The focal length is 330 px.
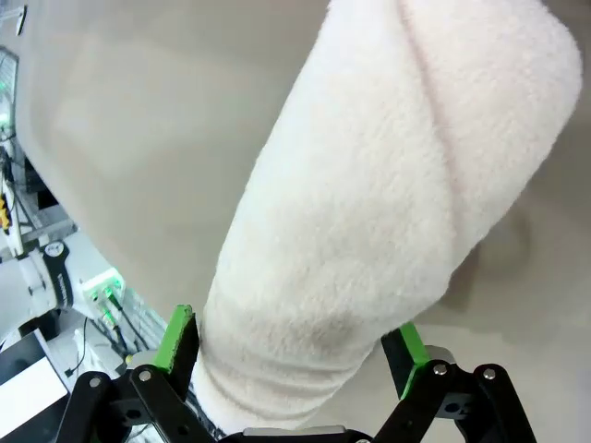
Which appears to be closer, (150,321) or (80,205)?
(80,205)

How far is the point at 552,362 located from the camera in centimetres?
11.4

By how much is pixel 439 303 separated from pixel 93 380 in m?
0.140

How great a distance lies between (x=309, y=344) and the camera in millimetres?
99

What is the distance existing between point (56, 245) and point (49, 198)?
4.704ft

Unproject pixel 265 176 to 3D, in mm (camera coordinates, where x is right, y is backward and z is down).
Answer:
(-8, -90, -14)

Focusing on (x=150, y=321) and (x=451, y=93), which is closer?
(x=451, y=93)

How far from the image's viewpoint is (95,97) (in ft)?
0.830

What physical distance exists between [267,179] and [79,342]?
1061 millimetres

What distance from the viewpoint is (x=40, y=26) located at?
1.039ft

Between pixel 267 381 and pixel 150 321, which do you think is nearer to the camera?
pixel 267 381

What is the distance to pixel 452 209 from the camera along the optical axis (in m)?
0.073

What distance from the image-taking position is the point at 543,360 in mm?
117

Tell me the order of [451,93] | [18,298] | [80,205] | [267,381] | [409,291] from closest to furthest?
[451,93] < [409,291] < [267,381] < [80,205] < [18,298]

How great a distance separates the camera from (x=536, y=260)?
0.111m

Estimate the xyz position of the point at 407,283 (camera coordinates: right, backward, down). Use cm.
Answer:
(2.9, -8.3, 1.4)

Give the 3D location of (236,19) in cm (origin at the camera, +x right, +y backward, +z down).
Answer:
(-3.3, -15.7, -11.4)

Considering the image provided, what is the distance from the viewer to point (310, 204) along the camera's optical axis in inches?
3.21

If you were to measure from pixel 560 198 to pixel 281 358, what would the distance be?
0.119 meters

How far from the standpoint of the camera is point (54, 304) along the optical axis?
474 millimetres

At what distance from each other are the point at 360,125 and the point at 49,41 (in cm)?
46.2

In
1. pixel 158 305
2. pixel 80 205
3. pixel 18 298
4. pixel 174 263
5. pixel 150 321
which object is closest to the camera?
pixel 174 263

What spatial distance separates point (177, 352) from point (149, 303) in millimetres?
201
